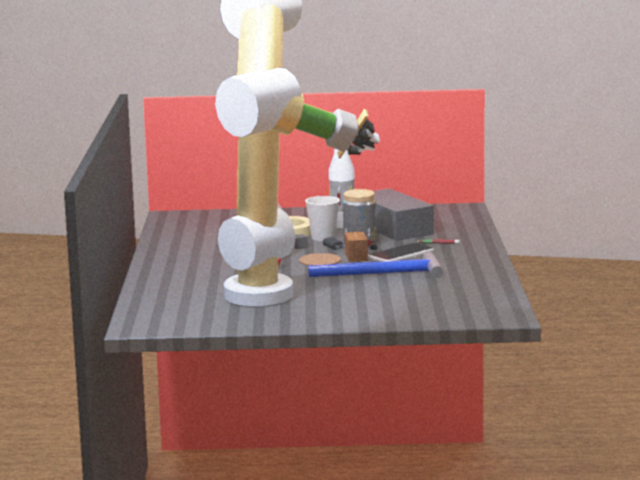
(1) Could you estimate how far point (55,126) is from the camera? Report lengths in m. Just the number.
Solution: 6.46
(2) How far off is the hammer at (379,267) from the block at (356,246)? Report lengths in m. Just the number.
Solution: 0.12
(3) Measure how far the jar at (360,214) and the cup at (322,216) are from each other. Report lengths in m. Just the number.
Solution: 0.11
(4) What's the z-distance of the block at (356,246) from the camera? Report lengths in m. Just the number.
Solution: 3.64
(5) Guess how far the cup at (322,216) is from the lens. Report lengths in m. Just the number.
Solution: 3.79
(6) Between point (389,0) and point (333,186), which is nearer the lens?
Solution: point (333,186)
